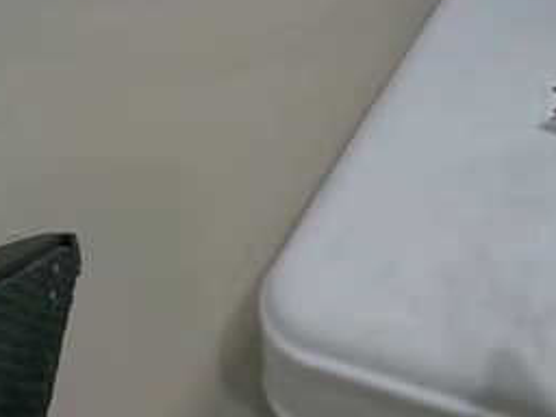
Which has the larger distance to the camera, the surface at (x=441, y=357) or the case near (x=537, y=209)? Answer: case near (x=537, y=209)
Q: distance between the surface at (x=450, y=244) and the case near (x=537, y=209)? Report lengths in cm. A rough figure will do. Answer: 2
Is the camera closer to the surface at (x=517, y=153) than to the surface at (x=431, y=285)? Yes or no? Answer: no
Which one is more distant from the lens: the surface at (x=428, y=415) or the surface at (x=368, y=218)? Answer: surface at (x=368, y=218)
